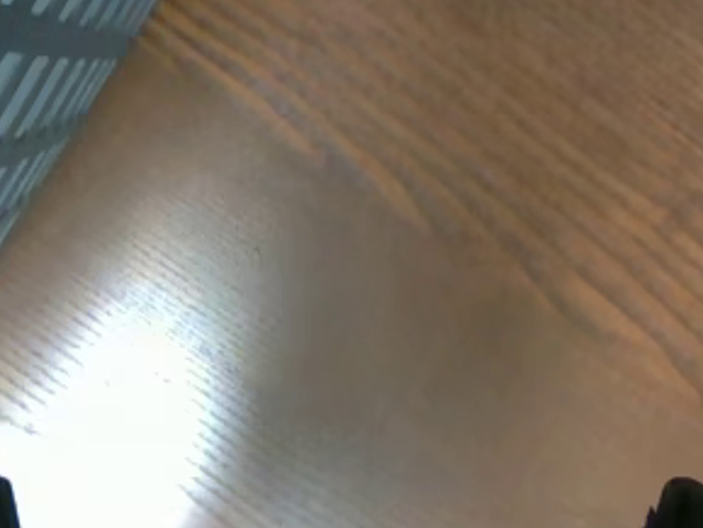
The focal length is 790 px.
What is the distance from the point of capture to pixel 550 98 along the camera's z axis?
1.214 feet

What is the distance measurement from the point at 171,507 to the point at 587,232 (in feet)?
0.806

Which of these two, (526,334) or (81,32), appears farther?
(526,334)

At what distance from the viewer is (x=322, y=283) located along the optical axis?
38.0 centimetres

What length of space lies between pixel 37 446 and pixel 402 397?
0.182 metres

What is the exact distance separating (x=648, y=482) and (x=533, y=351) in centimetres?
9.3

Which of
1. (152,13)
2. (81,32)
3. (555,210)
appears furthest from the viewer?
(555,210)

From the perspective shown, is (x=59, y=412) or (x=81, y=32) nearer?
(x=81, y=32)

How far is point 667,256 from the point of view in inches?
15.20

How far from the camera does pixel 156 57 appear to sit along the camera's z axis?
0.357 meters

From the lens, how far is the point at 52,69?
0.219m

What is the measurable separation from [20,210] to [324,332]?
149mm

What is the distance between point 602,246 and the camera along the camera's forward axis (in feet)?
1.258

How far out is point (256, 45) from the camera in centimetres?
35.9

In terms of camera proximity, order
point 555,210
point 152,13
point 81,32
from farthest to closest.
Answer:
point 555,210
point 152,13
point 81,32

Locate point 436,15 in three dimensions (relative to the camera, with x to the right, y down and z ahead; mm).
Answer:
(39, -114, 361)

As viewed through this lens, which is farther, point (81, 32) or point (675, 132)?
point (675, 132)

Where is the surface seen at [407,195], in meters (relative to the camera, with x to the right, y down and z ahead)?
(0.026, -0.032, 0.374)

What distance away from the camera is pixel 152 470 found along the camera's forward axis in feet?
1.288

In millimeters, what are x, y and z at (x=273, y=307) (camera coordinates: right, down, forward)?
(-38, 21, 381)

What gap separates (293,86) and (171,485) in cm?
20.5

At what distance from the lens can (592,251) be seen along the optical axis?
384mm

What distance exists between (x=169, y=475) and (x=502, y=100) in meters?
0.244
